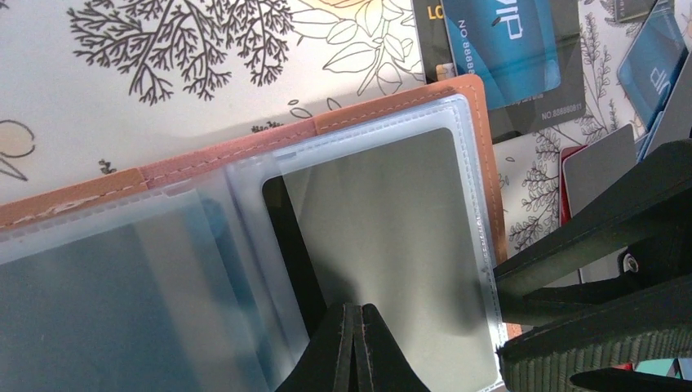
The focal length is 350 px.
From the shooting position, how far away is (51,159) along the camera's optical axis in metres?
0.07

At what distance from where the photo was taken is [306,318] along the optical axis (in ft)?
0.30

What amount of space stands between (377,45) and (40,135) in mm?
85

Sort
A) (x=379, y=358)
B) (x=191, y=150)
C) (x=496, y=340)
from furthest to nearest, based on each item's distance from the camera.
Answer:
(x=496, y=340)
(x=191, y=150)
(x=379, y=358)

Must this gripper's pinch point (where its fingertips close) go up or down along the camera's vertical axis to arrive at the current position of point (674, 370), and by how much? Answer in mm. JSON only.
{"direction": "down", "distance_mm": 70}

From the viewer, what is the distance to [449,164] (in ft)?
0.33

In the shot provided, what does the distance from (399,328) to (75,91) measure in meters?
0.10

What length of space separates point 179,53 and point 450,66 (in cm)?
8.2

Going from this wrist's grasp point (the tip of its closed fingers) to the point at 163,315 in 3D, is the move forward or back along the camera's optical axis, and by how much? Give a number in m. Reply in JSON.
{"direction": "back", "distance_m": 0.017}

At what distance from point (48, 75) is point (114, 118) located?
0.01 metres

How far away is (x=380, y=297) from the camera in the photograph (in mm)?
98

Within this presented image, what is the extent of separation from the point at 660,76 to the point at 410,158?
0.17 m

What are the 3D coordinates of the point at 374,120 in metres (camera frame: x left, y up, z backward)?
(-0.007, 0.020, -0.093)

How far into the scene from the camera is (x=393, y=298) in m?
0.10

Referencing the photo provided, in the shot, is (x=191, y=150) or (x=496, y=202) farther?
(x=496, y=202)

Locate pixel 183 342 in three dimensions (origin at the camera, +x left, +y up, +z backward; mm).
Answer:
(38, -34, -81)

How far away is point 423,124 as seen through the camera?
0.315ft

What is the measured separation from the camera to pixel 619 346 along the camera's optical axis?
0.08 metres

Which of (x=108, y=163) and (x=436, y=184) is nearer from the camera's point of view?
(x=108, y=163)

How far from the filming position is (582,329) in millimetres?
83

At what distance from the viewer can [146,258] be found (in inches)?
3.00

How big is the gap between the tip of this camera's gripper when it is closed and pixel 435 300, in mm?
26

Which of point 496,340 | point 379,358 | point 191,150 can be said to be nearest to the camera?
point 379,358

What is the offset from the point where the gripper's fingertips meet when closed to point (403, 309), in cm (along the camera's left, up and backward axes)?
(-1.4, 0.2, -0.6)

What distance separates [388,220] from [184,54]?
0.07 meters

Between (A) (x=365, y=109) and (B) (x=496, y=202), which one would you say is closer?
(A) (x=365, y=109)

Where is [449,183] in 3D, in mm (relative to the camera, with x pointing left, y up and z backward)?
(-29, 3, -101)
